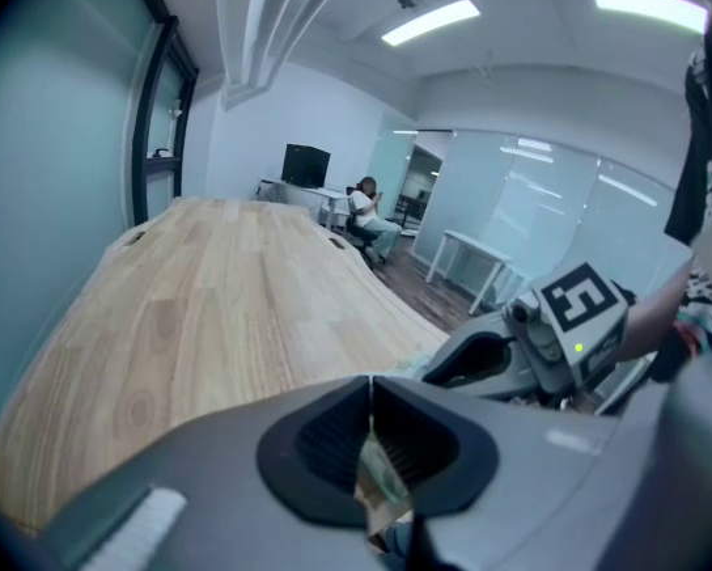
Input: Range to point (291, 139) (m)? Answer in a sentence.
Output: It's roughly 2.41 metres from the lens.
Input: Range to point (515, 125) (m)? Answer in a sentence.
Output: It's roughly 1.78 metres from the lens.
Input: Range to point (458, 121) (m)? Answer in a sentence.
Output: It's roughly 2.48 metres from the lens.
